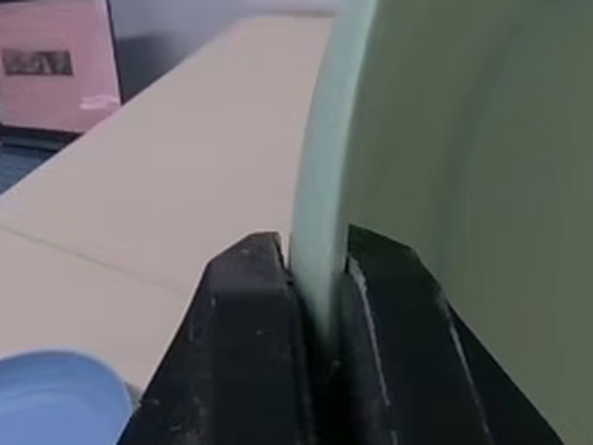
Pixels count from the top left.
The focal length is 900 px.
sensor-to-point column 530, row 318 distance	13.3 centimetres
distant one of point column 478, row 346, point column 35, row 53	Point column 35, row 53
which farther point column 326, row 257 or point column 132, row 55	Point column 132, row 55
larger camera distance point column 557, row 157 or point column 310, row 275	Point column 557, row 157
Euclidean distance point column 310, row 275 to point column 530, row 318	6.1 centimetres
